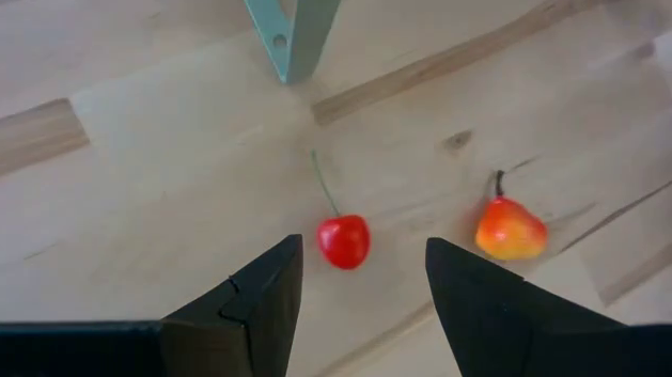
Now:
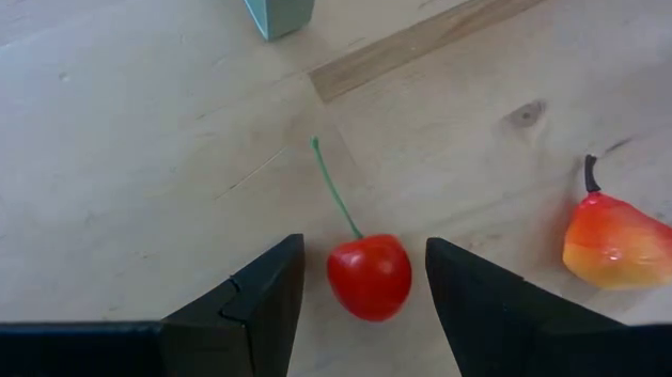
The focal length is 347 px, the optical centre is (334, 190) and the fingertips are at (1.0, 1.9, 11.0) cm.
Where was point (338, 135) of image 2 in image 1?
[328, 148]
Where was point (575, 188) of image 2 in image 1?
[489, 192]
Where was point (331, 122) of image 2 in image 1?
[325, 139]
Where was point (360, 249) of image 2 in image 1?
[338, 223]
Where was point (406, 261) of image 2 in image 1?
[368, 232]
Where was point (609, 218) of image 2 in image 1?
[509, 214]
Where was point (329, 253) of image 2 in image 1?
[317, 225]
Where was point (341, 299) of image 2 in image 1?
[324, 252]
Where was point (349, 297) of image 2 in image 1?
[329, 250]
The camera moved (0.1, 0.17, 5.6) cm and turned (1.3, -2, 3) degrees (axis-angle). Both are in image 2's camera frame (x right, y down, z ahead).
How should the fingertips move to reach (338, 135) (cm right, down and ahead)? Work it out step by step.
Match in image 1: (328, 148)
Lens distortion: small
With the camera's turn undone = (328, 148) rotated by (-1.3, 2, -3) degrees = (338, 156)
Parallax in y = 156 − 135 = 21 px
Pixels from centre = 156 − 190 = -34 px
Depth = (focal length × move down − pixels from centre × move ahead) ÷ parallax = (347 × 0.17 − (-34) × 5.6) ÷ 21 = (58.99 − (-190.4)) ÷ 21 = 249.39 ÷ 21 = 11.9 cm
Right of the camera = (x − centre x) × depth ÷ focal length = (338 − 334) × 11.9 ÷ 347 = 0.1 cm
Down from the camera = (y − centre y) × depth ÷ focal length = (135 − 190) × 11.9 ÷ 347 = -1.9 cm
Offset = (right, down, depth) − fingertips = (0.1, -1.9, 11.9) − (1.0, 1.9, 11.0) = (-0.9, -3.8, 0.9) cm
Is that point where the fingertips would close? no
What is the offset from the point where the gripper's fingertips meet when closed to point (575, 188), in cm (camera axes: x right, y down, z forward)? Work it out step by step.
Match in image 1: (489, 192)
Lens distortion: small
With the camera's turn undone = (489, 192) rotated by (-1.3, 2, -3) degrees = (504, 191)
Parallax in x = 504 − 575 = -71 px
Pixels from centre = 504 − 334 = 170 px
Depth = (focal length × move right − pixels from centre × move ahead) ÷ parallax = (347 × 0.1 − 170 × 5.6) ÷ (-71) = (34.7 − 952) ÷ (-71) = -917.3 ÷ (-71) = 12.9 cm
Right of the camera = (x − centre x) × depth ÷ focal length = (575 − 334) × 12.9 ÷ 347 = 9.0 cm
Down from the camera = (y − centre y) × depth ÷ focal length = (188 − 190) × 12.9 ÷ 347 = -0.1 cm
Offset = (right, down, depth) − fingertips = (9.0, -0.1, 12.9) − (1.0, 1.9, 11.0) = (8.0, -2.0, 1.9) cm
Is that point where the fingertips would close? no
